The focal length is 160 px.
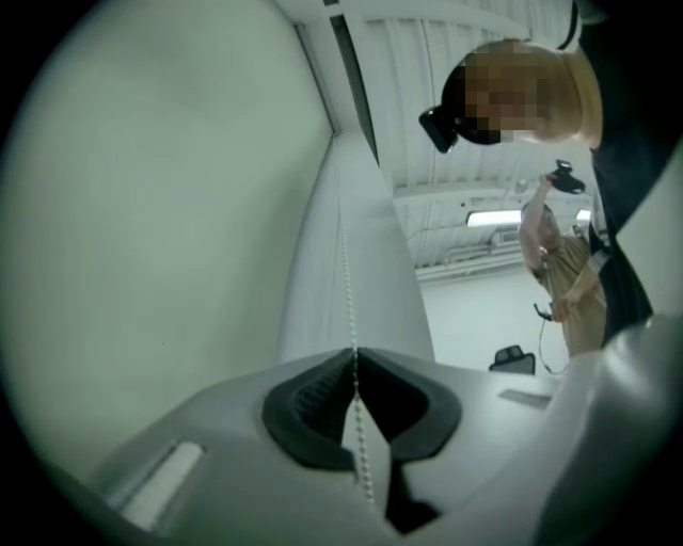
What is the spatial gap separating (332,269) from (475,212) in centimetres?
179.0

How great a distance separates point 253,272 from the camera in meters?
0.164

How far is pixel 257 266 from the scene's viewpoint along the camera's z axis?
17.2 cm

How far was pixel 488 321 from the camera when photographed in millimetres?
1825

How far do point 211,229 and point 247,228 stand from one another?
4.9 centimetres

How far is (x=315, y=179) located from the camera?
1.418ft

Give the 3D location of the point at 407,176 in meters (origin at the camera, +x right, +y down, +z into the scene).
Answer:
(0.571, -0.917, 1.331)

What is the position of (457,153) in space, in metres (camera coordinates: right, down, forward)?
(0.991, -1.082, 1.069)

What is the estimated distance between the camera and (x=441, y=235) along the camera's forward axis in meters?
1.931

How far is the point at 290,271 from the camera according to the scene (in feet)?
0.825

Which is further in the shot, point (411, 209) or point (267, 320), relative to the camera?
point (411, 209)

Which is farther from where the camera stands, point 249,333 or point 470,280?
point 470,280

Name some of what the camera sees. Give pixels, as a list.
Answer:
- person (565, 287)

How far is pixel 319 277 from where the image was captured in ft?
0.793

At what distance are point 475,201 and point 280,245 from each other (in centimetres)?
212.8

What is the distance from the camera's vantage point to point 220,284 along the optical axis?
11.8 centimetres

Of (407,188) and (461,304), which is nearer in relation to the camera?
(407,188)

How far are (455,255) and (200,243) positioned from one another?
106.29 inches
